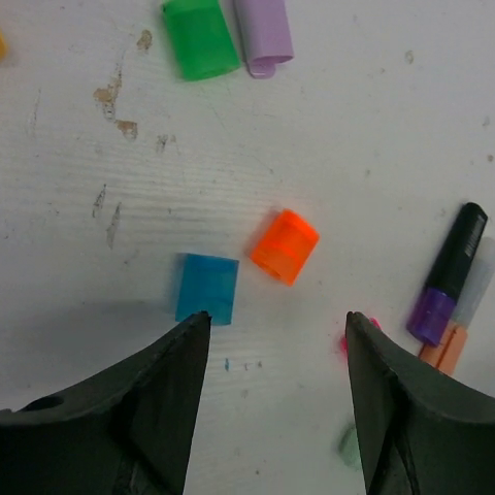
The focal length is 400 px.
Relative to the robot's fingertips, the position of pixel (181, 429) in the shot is lower.
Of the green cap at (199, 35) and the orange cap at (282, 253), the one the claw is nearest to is the orange cap.
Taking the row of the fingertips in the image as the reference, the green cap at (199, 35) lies above it.
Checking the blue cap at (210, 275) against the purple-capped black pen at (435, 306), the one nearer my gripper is the blue cap.
